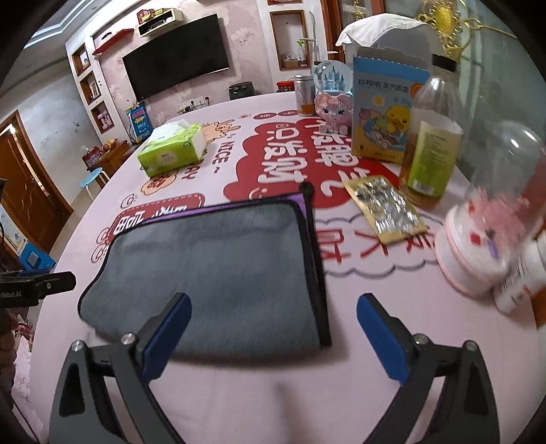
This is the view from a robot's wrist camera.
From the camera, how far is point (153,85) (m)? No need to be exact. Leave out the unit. 1.48
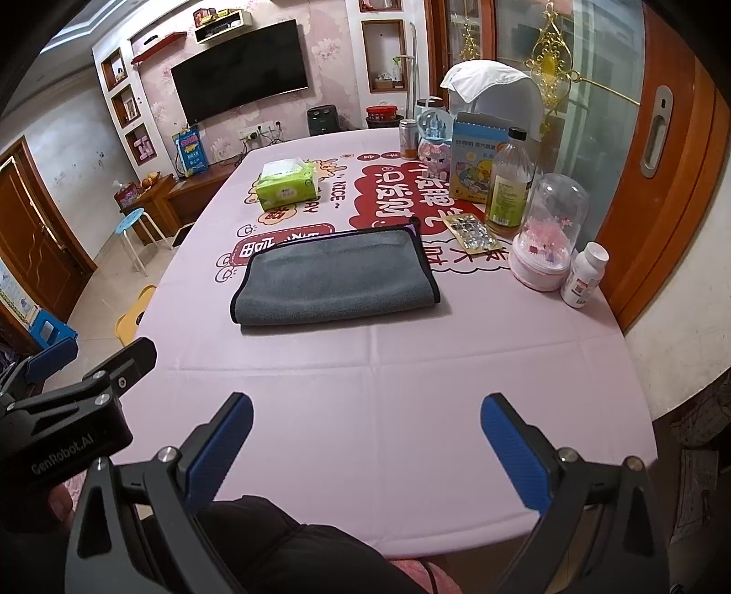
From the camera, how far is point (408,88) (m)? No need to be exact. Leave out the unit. 1.52
